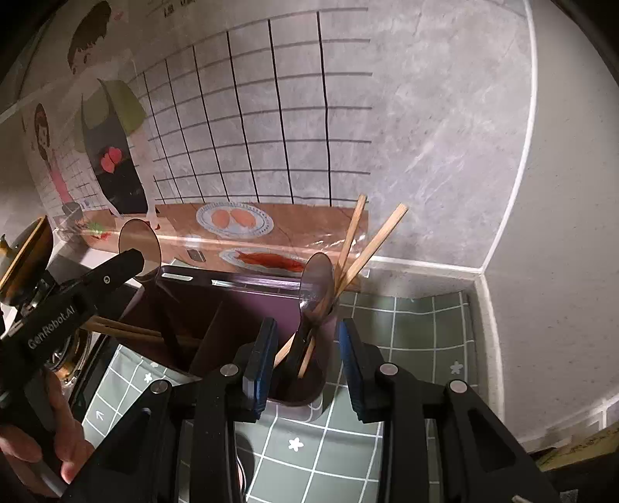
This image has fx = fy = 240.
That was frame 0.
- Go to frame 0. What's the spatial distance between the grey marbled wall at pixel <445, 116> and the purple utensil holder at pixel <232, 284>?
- 22.6 centimetres.
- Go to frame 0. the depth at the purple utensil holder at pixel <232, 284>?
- 18.9 centimetres.
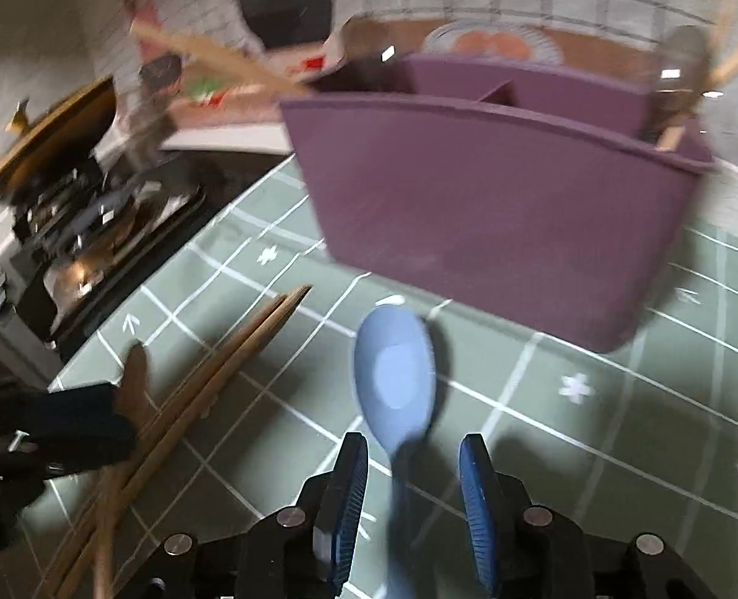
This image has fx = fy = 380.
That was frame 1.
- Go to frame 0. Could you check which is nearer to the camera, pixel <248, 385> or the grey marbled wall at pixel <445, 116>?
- Pixel <248, 385>.
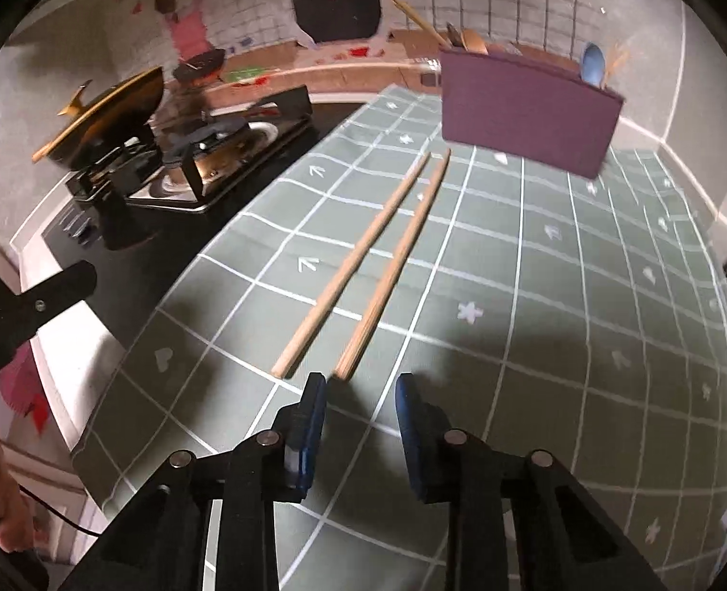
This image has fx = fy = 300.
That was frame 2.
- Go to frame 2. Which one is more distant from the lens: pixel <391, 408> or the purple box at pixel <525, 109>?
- The purple box at pixel <525, 109>.
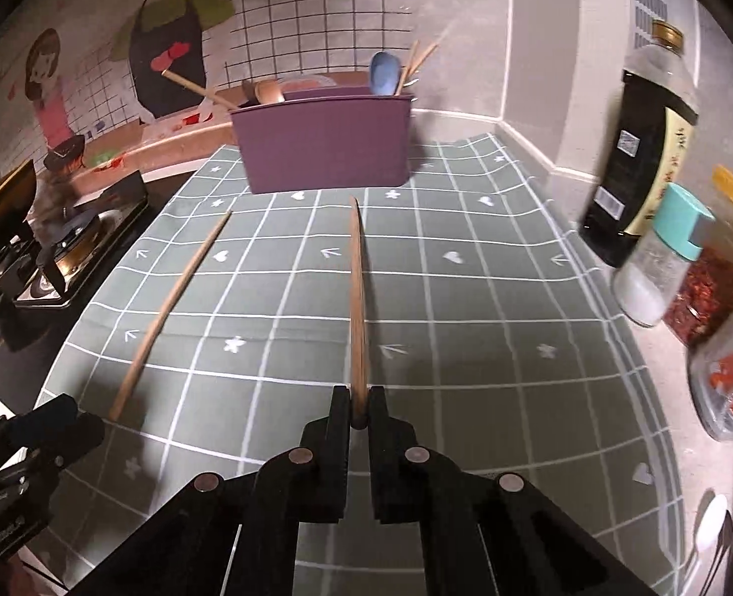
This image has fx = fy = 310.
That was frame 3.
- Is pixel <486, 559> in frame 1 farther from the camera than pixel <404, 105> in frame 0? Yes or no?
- No.
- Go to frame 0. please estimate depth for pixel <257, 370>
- 7.9 centimetres.
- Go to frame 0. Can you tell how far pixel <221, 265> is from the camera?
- 33.7 centimetres.
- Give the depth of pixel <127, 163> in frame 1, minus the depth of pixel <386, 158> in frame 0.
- 21.7 centimetres.
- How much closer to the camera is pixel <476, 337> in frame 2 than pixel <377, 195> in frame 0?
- 7.4 centimetres.
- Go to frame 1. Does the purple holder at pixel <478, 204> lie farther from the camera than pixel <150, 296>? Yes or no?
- No.
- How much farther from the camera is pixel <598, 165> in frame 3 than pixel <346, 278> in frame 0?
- 9.2 centimetres.
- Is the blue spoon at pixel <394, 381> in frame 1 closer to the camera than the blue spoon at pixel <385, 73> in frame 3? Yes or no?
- Yes.
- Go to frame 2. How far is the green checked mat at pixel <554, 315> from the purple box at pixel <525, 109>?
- 20.2 centimetres.
